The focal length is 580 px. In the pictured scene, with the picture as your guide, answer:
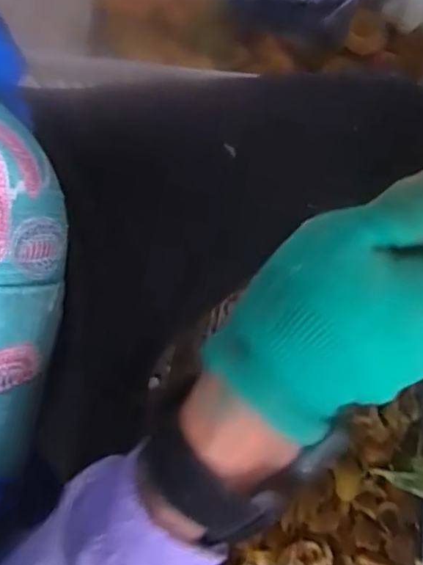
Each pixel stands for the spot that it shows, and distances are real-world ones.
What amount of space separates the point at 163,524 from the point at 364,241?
11.9 centimetres

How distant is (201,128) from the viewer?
15.35 inches

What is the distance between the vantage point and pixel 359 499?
658 millimetres

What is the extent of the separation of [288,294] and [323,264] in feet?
0.055

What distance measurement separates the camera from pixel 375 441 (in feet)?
2.206

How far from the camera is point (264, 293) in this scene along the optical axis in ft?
0.698

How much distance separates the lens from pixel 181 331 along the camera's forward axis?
365 mm

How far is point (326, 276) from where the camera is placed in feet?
0.661

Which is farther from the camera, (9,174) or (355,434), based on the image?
(355,434)

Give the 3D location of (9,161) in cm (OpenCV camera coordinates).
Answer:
(-8.4, -5.3, 24.9)

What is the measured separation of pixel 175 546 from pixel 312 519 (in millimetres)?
466

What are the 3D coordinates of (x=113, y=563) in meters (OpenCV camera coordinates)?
(-0.032, 0.095, 0.220)

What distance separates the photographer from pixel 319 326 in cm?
20.2

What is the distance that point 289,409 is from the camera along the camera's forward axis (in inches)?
8.11

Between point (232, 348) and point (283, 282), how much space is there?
0.030m

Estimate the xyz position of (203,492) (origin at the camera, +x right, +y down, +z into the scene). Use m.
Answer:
(-0.001, 0.072, 0.216)

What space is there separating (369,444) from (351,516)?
3.15 inches

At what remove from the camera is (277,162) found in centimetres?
38.5

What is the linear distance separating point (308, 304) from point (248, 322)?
0.078ft
